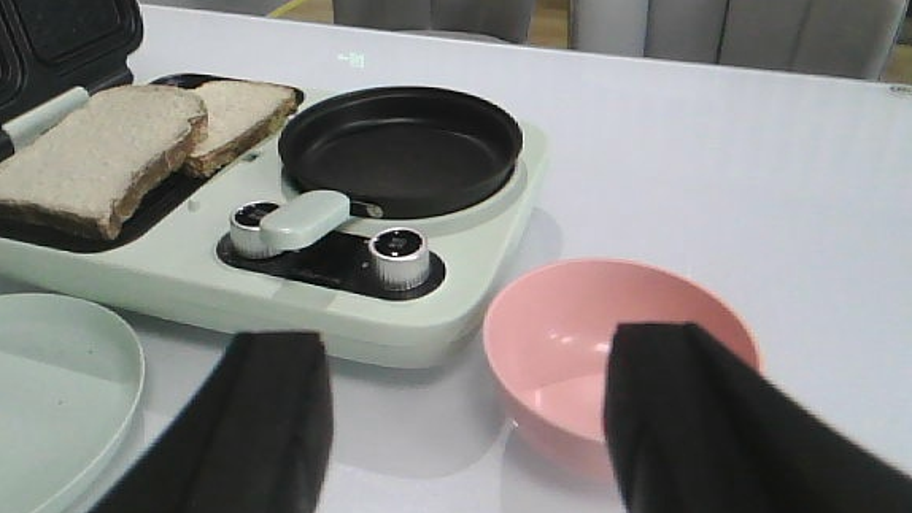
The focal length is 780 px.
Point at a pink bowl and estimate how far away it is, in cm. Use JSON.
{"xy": [552, 323], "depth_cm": 43.0}
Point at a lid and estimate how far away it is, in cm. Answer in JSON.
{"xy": [43, 13], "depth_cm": 58.4}
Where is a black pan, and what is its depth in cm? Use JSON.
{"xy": [410, 150], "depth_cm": 56.2}
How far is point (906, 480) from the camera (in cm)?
7.2
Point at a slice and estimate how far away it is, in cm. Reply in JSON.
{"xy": [85, 173], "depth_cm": 47.7}
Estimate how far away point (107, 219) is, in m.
0.444
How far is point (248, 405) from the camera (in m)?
0.101
